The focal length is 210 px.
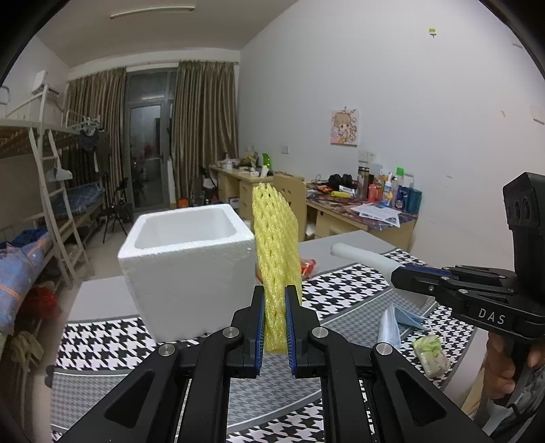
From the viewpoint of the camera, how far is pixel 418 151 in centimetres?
99.3

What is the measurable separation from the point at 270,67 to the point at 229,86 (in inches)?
50.27

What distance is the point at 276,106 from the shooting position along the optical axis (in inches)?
89.21

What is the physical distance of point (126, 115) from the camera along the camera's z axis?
8.173 ft

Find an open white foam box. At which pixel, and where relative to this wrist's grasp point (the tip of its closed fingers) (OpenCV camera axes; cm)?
(191, 262), offset (-9.9, -0.4, 10.9)

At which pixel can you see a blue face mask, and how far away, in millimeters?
(392, 323), 284 millimeters

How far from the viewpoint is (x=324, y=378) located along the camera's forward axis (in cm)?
6.5

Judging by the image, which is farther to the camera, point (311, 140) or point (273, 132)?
point (273, 132)

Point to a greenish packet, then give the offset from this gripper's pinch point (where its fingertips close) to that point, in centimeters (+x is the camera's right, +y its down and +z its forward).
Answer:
(431, 353), offset (24.8, 14.9, 9.2)

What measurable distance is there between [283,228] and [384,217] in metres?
0.95

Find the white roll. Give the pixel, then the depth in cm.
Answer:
(360, 256), 18.6 cm

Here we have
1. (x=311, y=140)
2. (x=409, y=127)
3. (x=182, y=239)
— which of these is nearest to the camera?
(x=182, y=239)

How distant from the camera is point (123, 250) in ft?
0.70

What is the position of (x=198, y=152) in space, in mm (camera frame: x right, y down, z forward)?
(-1337, -1501, 3310)

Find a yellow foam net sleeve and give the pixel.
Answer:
(274, 235)

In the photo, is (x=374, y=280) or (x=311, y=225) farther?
(x=311, y=225)

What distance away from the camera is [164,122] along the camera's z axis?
2936mm

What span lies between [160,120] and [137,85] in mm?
906

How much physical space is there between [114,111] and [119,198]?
5.069ft

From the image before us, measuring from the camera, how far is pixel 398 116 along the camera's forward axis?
1036mm

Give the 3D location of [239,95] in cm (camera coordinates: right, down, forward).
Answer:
(-63.9, -259.8, 318.4)

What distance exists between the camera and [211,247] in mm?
243
